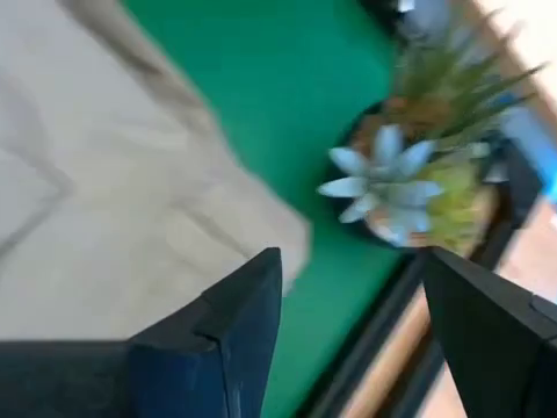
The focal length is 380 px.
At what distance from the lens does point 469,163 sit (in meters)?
0.226

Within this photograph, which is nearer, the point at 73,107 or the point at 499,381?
the point at 499,381

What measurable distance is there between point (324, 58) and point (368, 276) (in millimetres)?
171

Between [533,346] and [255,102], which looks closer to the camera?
[533,346]

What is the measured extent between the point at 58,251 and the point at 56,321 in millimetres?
37

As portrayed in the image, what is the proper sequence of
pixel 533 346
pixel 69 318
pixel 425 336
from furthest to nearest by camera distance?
pixel 425 336
pixel 69 318
pixel 533 346

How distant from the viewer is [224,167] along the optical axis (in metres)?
0.253

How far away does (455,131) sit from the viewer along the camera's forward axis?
200 millimetres

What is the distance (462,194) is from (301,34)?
16.8cm

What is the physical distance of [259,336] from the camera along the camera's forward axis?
8.3 centimetres

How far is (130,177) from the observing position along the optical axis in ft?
0.765

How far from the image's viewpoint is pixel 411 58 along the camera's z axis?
20.1 centimetres

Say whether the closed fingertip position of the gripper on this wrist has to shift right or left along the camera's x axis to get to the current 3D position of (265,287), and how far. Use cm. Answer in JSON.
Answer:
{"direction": "left", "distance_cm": 2.4}

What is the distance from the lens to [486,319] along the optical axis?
70mm

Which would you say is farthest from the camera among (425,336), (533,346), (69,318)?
(425,336)

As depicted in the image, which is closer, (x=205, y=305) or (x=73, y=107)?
(x=205, y=305)

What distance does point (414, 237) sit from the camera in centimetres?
22.6

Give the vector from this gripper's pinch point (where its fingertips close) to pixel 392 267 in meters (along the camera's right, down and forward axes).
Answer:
(0.070, 0.027, 0.182)

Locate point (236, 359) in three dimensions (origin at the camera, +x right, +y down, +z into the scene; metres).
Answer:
(-0.007, 0.027, 0.068)

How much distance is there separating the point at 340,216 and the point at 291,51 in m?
0.128

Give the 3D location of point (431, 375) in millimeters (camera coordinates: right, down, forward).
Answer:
(122, 133, 287)

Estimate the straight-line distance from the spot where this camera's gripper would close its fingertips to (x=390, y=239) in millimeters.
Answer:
125

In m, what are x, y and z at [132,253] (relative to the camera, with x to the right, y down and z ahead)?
(-0.084, 0.026, 0.228)

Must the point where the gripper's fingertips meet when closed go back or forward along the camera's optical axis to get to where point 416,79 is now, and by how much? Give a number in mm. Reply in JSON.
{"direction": "forward", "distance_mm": 91}

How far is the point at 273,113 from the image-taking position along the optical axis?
0.884 ft

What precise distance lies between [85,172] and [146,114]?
0.050m

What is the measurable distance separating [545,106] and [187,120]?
1.214 ft
